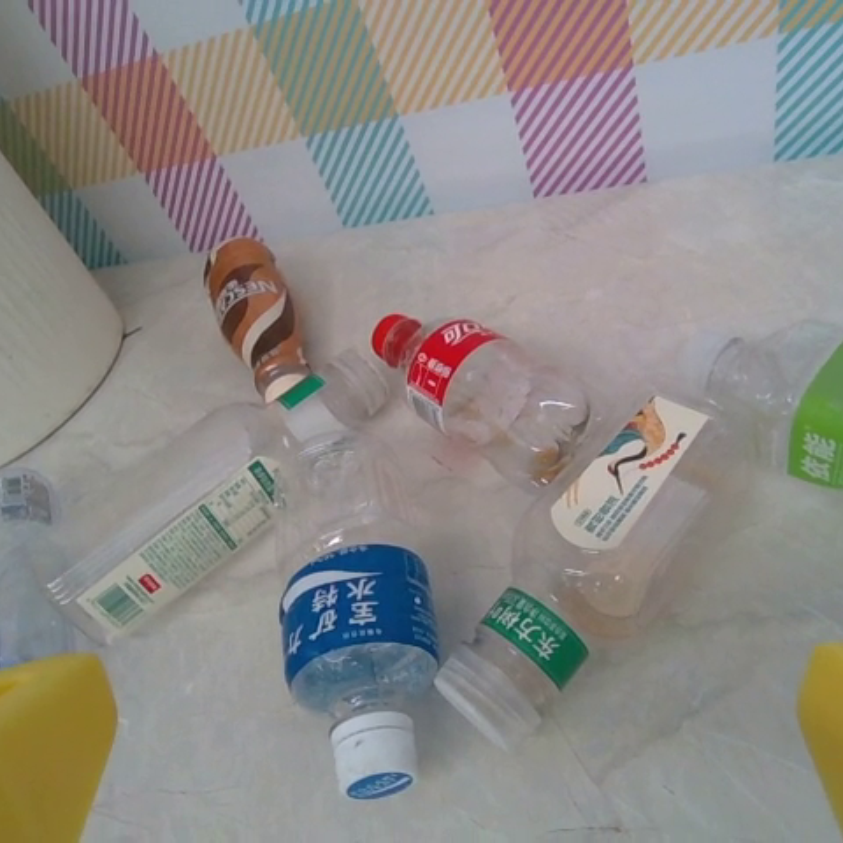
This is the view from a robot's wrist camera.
[request] Someone wants to drag the blue-labelled bottle at [359, 633] to the green-collared bottle at [608, 527]. Do they drag it right or left in the picture?
[reply] Right.
[request] Would 19 cm of travel straight ahead put the fingertips short of the green-collared bottle at [608, 527]? Return a boolean.
[reply] False
